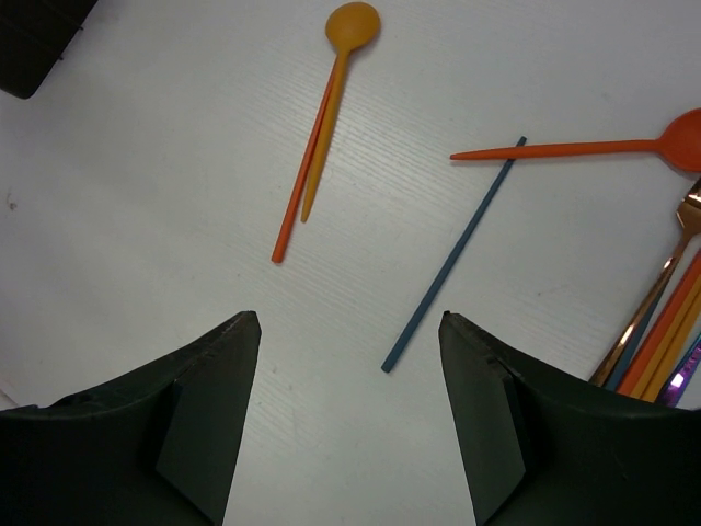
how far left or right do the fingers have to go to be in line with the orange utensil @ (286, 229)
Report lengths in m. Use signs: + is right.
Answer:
-0.046
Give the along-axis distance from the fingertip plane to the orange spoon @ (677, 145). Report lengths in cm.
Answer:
14.8
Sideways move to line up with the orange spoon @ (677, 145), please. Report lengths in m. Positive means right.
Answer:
0.205
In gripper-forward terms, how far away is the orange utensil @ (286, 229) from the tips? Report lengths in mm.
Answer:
145
